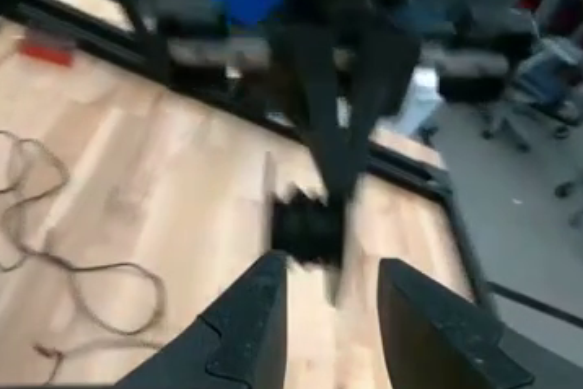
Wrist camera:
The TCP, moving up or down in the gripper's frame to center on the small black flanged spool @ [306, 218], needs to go 3.7 centimetres down.
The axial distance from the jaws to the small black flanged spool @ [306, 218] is 11.3 centimetres.
